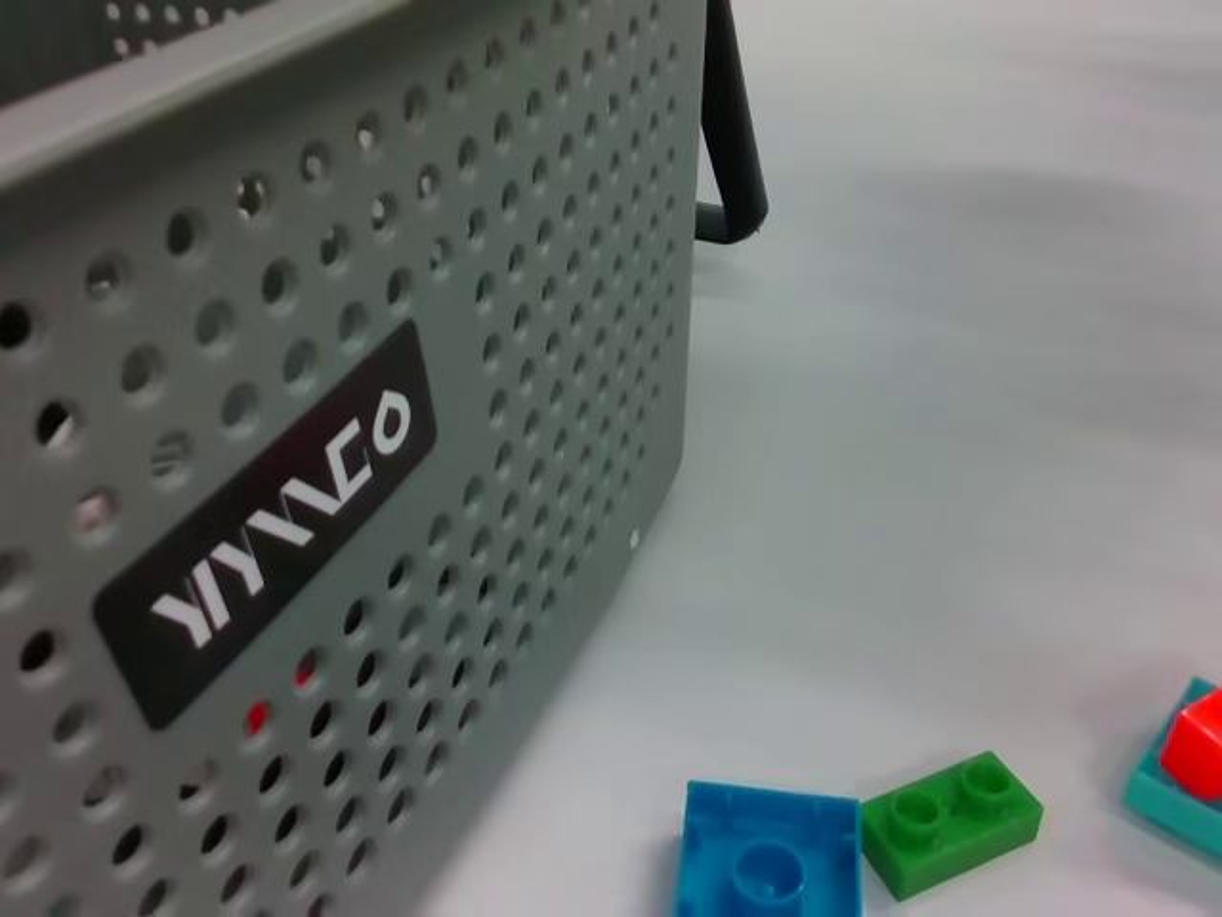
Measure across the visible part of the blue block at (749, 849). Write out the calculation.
True size ≈ 3.1 cm
Edge pixels: (682, 849), (860, 849)
Size in pixels = 860 − 682 = 178 px
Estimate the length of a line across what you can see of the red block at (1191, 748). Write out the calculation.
True size ≈ 1.7 cm
Edge pixels: (1191, 703), (1191, 793)
Size in pixels = 793 − 703 = 90 px
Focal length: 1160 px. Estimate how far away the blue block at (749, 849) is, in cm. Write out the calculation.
Distance from the camera = focal length × true size ÷ size in pixels = 1160 × 3.1 ÷ 178 = 20.2 cm
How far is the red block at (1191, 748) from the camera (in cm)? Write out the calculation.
Distance from the camera = focal length × true size ÷ size in pixels = 1160 × 1.7 ÷ 90 = 21.9 cm
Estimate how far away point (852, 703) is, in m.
0.249
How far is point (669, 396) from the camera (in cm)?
26.9
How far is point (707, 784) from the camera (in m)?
0.217
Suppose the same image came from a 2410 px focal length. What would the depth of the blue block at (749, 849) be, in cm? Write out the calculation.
Distance from the camera = focal length × true size ÷ size in pixels = 2410 × 3.1 ÷ 178 = 42.0 cm
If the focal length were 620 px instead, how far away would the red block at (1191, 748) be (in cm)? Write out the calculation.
Distance from the camera = focal length × true size ÷ size in pixels = 620 × 1.7 ÷ 90 = 11.7 cm
